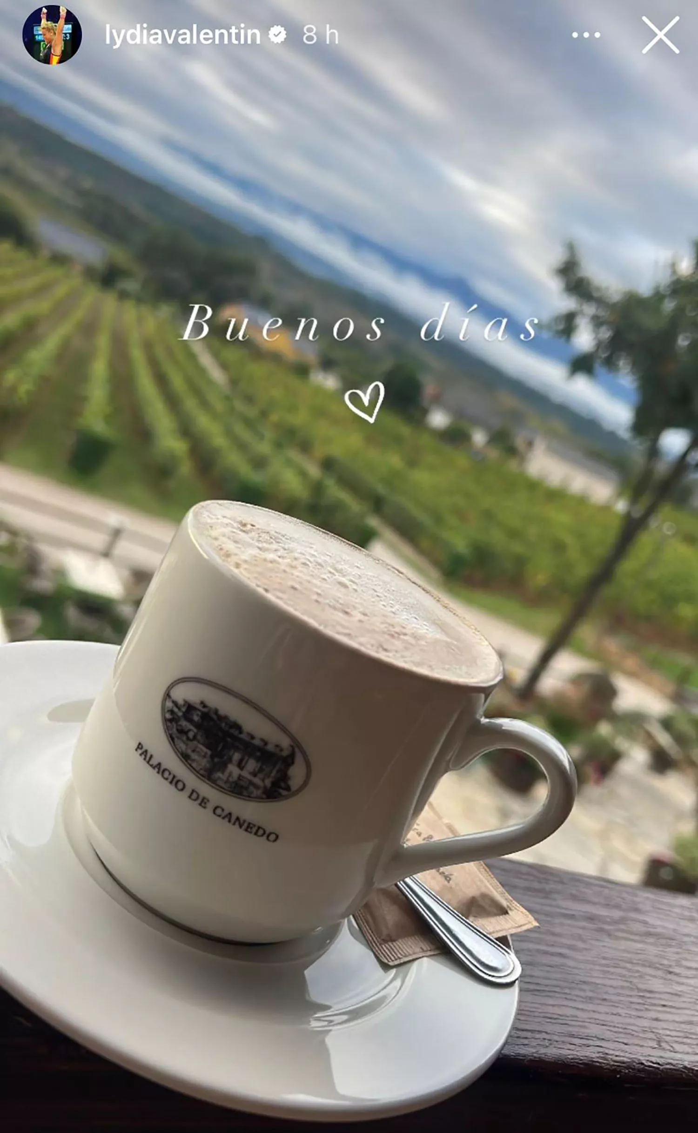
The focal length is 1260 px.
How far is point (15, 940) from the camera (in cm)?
23.9
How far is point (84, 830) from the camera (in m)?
0.276
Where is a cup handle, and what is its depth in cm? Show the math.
Location: (504, 835)
Edge pixels: (378, 885), (561, 745)
Span in pixels = √((561 − 378)² + (885 − 745)²) = 230 px
True span ≈ 5.2 cm
Distance = focal length × true span / span in pixels = 1260 × 5.2 / 230 = 28.5 cm
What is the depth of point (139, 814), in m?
0.260
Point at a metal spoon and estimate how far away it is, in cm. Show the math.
Location: (462, 936)
Edge pixels: (396, 881), (514, 982)
Span in pixels = √((514 − 396)² + (982 − 881)²) = 155 px
True span ≈ 3.7 cm
Distance = focal length × true span / span in pixels = 1260 × 3.7 / 155 = 30.1 cm
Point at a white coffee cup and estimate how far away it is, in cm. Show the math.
Location: (283, 767)
Edge pixels: (86, 723), (566, 815)
Span in pixels = √((566 − 86)² + (815 − 723)²) = 489 px
True span ≈ 10.0 cm
Distance = focal length × true span / span in pixels = 1260 × 10.0 / 489 = 25.8 cm
